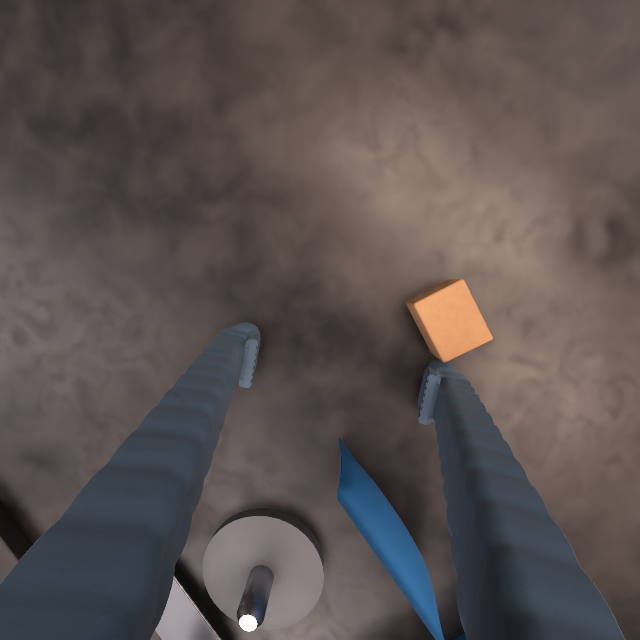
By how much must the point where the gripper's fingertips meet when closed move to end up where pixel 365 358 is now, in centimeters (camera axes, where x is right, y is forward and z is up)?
(2.3, 0.6, 0.9)

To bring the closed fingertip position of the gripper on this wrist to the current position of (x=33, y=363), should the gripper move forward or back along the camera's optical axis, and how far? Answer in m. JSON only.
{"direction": "forward", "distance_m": 0.028}

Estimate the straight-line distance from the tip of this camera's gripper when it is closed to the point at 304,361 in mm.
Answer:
31

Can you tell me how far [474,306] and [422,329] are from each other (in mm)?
42

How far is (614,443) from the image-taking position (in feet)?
0.979

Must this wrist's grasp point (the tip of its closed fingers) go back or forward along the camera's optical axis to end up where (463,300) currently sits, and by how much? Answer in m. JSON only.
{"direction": "back", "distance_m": 0.042}

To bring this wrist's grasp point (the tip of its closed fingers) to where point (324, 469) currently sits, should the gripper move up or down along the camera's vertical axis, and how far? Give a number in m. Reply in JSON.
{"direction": "down", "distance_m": 0.091}

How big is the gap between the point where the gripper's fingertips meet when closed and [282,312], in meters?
0.068

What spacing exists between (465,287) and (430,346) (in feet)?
0.180

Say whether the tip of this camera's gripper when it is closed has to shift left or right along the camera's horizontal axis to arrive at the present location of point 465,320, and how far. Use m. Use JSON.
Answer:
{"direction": "right", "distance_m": 0.090}

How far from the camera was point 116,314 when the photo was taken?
12.49 inches

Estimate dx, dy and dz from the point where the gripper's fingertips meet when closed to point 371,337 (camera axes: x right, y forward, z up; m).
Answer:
(0.028, 0.004, 0.027)

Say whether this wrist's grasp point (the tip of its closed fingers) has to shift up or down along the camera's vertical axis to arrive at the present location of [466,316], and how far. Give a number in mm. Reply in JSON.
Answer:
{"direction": "up", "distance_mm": 44}

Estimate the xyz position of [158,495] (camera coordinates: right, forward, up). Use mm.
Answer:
(-36, 80, -39)

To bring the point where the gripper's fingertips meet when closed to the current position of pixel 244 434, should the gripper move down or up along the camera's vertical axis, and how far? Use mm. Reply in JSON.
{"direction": "down", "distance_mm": 60}

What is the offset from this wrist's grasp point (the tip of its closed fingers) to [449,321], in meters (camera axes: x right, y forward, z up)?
(0.078, -0.039, 0.041)

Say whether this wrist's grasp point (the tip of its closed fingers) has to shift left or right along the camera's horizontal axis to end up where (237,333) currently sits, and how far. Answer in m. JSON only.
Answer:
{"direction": "left", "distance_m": 0.080}

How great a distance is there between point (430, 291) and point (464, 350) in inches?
2.00

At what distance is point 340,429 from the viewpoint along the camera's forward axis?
1.029ft

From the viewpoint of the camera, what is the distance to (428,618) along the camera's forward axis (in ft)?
0.785
